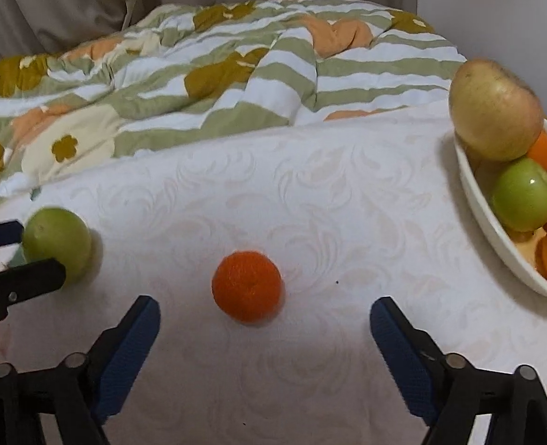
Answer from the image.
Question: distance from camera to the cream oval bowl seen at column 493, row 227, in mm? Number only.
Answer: 133

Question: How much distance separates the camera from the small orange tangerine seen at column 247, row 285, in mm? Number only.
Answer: 135

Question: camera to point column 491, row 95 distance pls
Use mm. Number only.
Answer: 117

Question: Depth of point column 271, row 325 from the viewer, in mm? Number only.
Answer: 151

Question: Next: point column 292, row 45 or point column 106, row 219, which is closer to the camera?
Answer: point column 106, row 219

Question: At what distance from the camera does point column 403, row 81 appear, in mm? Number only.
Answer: 543

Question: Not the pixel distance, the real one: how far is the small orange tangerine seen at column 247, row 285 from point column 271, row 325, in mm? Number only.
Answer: 33

